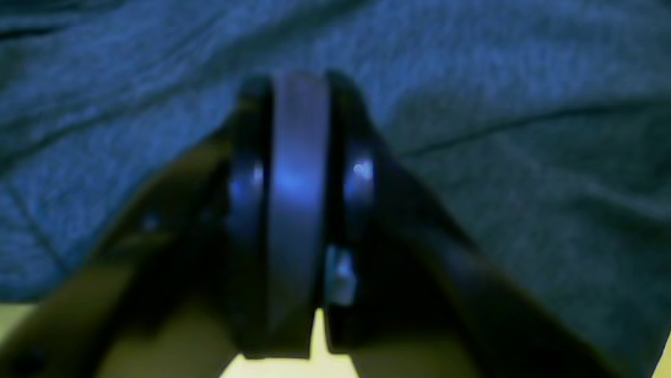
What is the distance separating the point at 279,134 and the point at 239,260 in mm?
19

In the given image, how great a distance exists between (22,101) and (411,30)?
0.415ft

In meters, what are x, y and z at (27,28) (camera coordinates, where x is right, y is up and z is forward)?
(-0.083, 0.043, 0.172)

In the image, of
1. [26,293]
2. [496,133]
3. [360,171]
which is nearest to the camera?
[360,171]

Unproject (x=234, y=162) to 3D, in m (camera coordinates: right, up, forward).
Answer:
(-0.015, 0.004, 0.096)

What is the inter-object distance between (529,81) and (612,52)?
0.04 metres

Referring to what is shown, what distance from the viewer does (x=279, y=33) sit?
0.20 meters

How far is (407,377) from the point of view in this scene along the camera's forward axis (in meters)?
0.09

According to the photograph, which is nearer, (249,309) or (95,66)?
(249,309)

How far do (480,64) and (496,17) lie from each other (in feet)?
0.07

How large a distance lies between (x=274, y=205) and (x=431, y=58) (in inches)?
5.81

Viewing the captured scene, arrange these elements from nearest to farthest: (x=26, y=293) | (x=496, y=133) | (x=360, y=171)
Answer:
(x=360, y=171) < (x=26, y=293) < (x=496, y=133)

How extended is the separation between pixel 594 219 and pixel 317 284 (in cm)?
17.2

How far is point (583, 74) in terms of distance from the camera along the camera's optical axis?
0.25 metres

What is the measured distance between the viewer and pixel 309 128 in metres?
0.10

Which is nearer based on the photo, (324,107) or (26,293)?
(324,107)

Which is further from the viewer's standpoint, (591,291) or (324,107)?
(591,291)

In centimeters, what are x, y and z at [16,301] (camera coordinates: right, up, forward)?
(-8.0, -2.8, 16.3)

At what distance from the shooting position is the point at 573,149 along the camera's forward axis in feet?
0.81

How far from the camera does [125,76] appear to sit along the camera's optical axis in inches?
7.10

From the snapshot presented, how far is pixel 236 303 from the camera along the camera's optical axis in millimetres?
100

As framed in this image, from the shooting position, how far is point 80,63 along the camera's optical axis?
0.18 m

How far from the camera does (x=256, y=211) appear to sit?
9.6 cm
